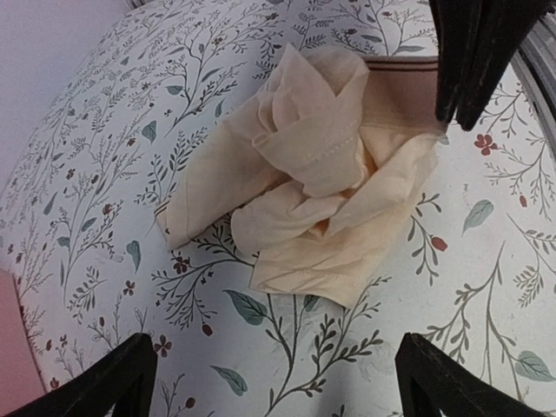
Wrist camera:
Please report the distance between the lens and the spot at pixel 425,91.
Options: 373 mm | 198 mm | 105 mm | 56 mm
105 mm

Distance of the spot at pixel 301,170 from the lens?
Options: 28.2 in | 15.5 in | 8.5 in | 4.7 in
4.7 in

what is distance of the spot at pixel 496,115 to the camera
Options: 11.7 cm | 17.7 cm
17.7 cm

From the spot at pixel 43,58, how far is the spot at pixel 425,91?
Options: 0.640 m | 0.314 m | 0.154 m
0.640 m

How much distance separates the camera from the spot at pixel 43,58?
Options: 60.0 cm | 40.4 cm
40.4 cm

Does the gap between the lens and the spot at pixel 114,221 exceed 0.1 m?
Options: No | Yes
Yes

